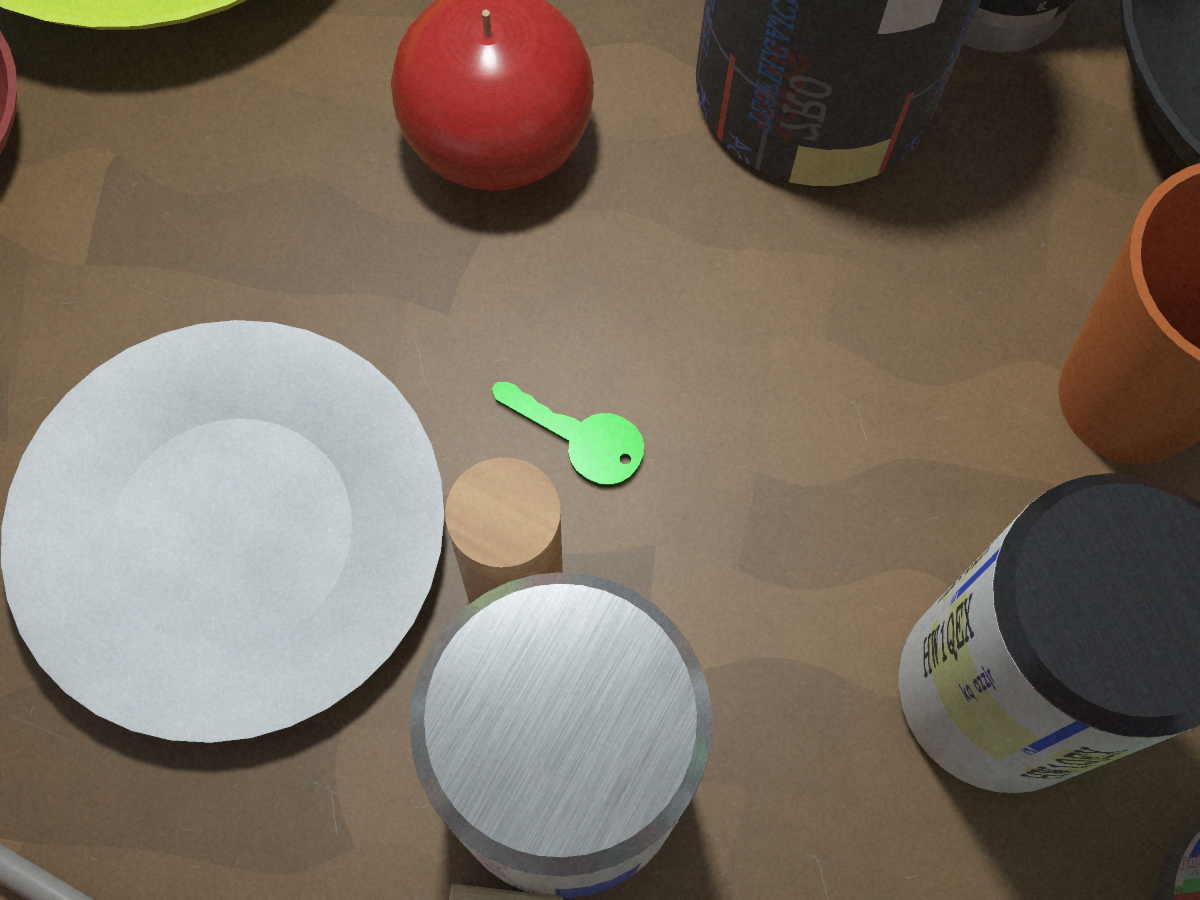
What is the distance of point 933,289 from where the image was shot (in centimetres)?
51.5

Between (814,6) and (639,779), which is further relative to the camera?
(814,6)

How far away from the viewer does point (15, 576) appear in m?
0.460

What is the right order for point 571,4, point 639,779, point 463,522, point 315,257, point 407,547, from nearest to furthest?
point 639,779 < point 463,522 < point 407,547 < point 315,257 < point 571,4

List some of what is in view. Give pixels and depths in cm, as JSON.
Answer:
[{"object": "key", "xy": [584, 438], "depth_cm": 49.1}, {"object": "cylinder", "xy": [503, 524], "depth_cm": 39.1}]

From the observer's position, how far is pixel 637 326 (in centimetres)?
50.9

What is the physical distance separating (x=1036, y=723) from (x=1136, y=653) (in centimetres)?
3.3

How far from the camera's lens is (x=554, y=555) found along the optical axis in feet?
1.335

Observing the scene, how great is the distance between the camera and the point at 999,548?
0.362 metres

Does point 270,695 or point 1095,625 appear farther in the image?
point 270,695

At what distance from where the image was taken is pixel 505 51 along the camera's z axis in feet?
1.547

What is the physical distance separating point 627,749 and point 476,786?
0.122ft

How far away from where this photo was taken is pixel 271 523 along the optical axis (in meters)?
0.478

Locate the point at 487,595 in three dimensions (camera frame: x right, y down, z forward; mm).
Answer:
(-28, 36, 366)

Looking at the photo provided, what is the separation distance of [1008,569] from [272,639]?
234 millimetres

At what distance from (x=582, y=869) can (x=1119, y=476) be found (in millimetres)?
165

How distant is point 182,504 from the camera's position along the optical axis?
0.480 m

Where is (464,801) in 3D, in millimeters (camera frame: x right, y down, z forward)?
(-32, 83, 346)
